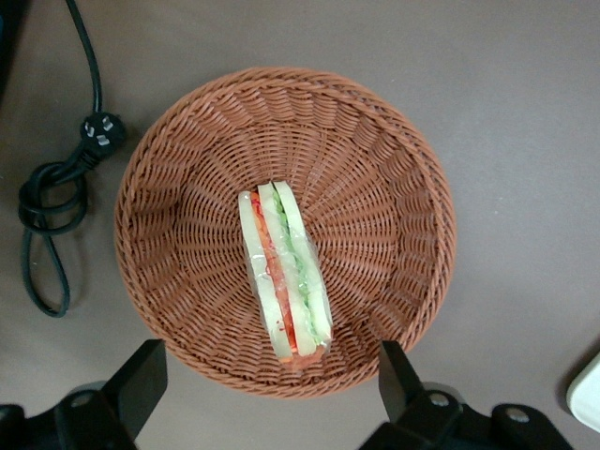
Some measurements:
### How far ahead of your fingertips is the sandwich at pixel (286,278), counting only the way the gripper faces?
11cm.

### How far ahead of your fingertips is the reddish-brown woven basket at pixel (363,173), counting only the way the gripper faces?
18cm.

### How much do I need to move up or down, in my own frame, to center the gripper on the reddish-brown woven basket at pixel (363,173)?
Up: 7cm.

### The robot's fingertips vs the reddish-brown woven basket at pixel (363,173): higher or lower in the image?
Lower.

